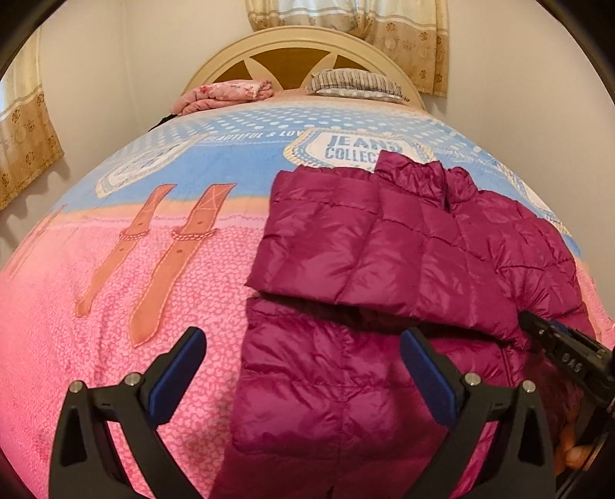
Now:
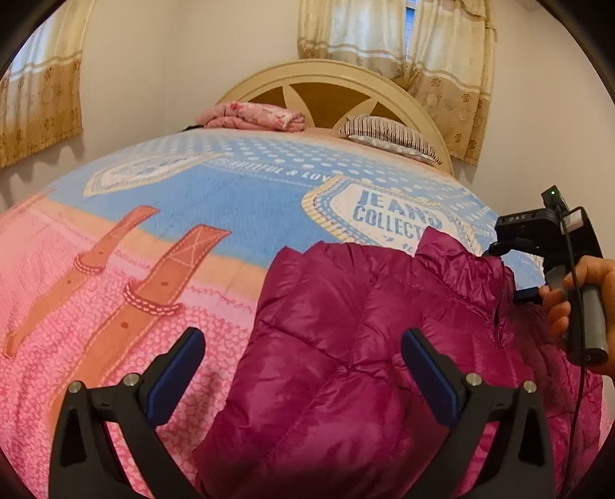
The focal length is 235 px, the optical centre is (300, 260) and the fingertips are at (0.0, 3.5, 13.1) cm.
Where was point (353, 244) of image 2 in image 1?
[324, 168]
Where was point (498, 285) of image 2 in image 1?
[440, 180]
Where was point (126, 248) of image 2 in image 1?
[161, 213]
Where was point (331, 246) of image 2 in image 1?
[308, 168]
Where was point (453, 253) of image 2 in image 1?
[401, 164]
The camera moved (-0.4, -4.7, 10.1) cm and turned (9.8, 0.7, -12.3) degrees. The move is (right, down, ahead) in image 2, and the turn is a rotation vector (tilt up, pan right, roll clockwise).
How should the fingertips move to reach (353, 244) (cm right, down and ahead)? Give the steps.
Match in image 1: (324, 168)
Lens distortion: too large to triangulate
Depth by eye ≈ 19.6 cm
Right of the camera = (x - centre x) × depth / focal length = (353 - 300) × 19.6 / 235 = 4.4 cm
Down from the camera = (y - centre y) × depth / focal length = (244 - 260) × 19.6 / 235 = -1.3 cm
Offset = (right, down, depth) - fingertips = (4.4, -1.3, 19.6) - (0.0, 3.5, 13.1) = (4.4, -4.8, 6.5) cm
Between the fingers? no
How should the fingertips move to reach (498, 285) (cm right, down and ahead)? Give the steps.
Match in image 1: (440, 180)
Lens distortion: too large to triangulate
Depth by eye ≈ 18.3 cm
Right of the camera ≈ 21.2 cm
Down from the camera ≈ 2.6 cm
Offset = (right, down, depth) - fingertips = (21.2, 2.6, 18.3) - (0.0, 3.5, 13.1) = (21.2, -0.9, 5.2) cm
Between the fingers? no
